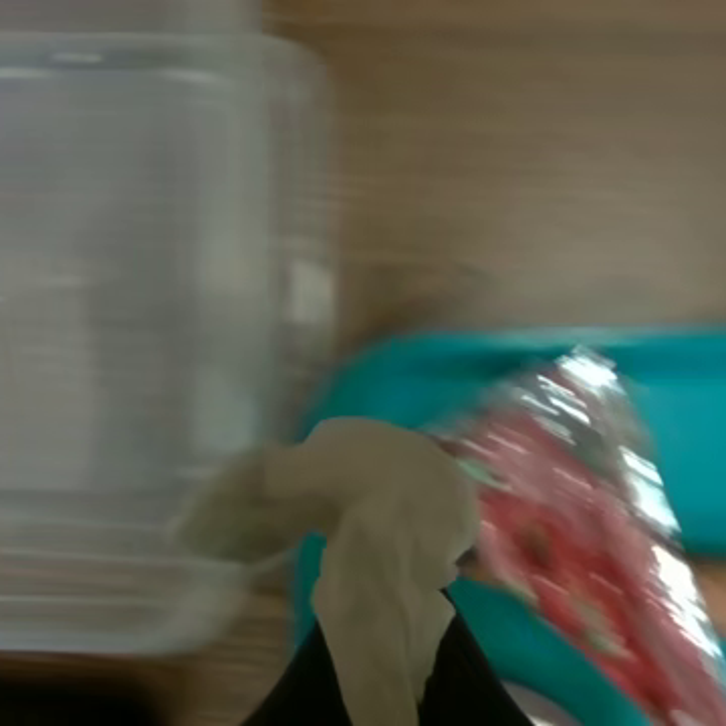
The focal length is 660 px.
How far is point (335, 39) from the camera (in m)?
0.238
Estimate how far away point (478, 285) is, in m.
0.236
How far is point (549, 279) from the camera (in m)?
0.234
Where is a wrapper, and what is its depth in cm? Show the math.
Location: (577, 545)
Opposite edges: (512, 588), (677, 529)
Apparent size = √((677 - 512)² + (588 - 529)²) = 175 px
True size ≈ 5.4 cm
Depth = focal length × true size / apparent size = 660 × 5.4 / 175 = 20.4 cm
